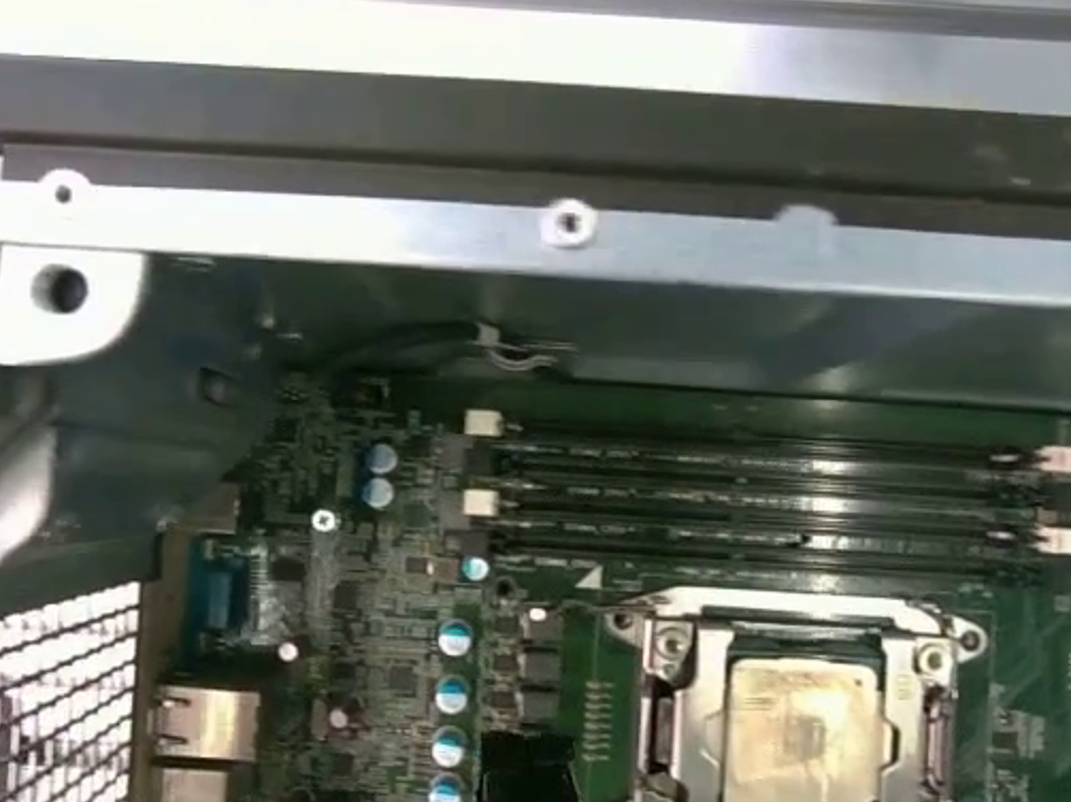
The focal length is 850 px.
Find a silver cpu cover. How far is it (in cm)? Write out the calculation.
Location: (797, 711)
Edge pixels: (640, 722), (950, 739)
Apparent span = sqrt((950 - 640)^2 + (739 - 722)^2) = 310 px
True span ≈ 8.1 cm
Depth = focal length * true span / apparent span = 850 * 8.1 / 310 = 22.2 cm
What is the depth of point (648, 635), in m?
0.223
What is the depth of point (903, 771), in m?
0.218
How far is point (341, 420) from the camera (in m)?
0.231
